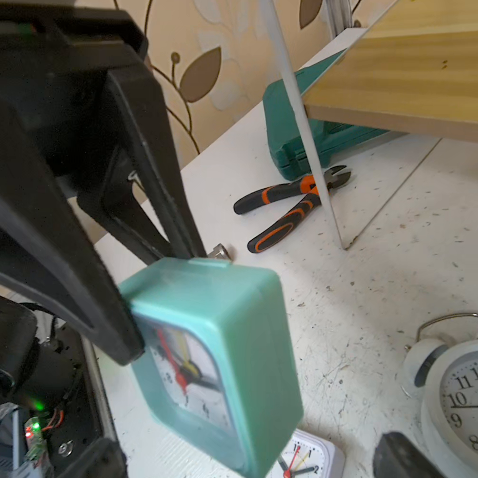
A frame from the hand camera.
The gap between the jaw tips and the pliers is about 35.5 centimeters.
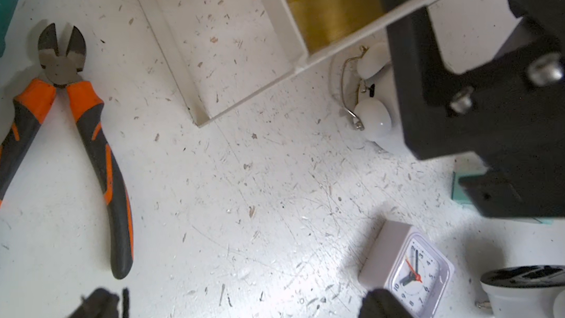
The gap between the jaw tips and the pliers is about 18.8 centimeters.
